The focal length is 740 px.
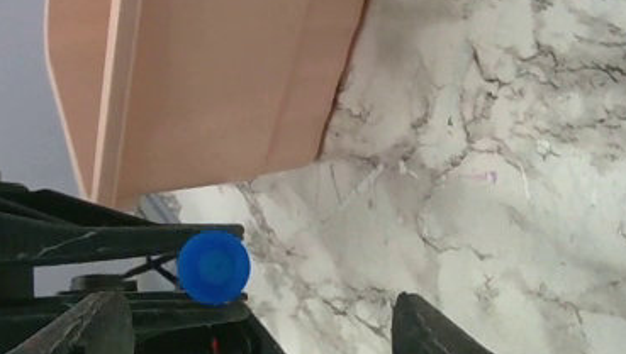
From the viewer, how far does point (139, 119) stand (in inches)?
14.77

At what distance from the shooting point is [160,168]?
405 mm

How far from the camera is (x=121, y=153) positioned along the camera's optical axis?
1.239ft

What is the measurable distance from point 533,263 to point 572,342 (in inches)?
1.42

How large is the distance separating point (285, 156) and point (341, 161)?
3.5 cm

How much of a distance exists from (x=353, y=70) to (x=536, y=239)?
0.557 ft

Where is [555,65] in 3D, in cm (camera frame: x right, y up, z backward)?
(9.5, 4.4, -29.5)

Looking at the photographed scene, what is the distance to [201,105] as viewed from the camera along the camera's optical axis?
393 mm

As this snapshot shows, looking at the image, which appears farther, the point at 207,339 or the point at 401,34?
the point at 207,339

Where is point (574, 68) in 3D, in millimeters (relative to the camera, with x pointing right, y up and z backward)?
(100, 41, -287)

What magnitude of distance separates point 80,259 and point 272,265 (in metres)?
0.380

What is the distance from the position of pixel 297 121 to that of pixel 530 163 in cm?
16.8

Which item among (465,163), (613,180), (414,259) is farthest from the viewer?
(414,259)

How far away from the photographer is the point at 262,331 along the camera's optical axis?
567 mm

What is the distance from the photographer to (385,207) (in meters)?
0.406

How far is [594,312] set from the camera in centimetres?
28.0

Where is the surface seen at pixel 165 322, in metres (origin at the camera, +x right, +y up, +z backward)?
(-0.036, -0.035, -0.176)

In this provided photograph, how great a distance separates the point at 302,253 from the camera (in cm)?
50.1

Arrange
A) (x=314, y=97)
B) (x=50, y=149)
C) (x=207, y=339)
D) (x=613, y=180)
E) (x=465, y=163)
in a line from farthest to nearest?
1. (x=50, y=149)
2. (x=207, y=339)
3. (x=314, y=97)
4. (x=465, y=163)
5. (x=613, y=180)

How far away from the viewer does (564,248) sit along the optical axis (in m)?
0.293

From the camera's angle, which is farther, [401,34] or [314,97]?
[314,97]

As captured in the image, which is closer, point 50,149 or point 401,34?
point 401,34
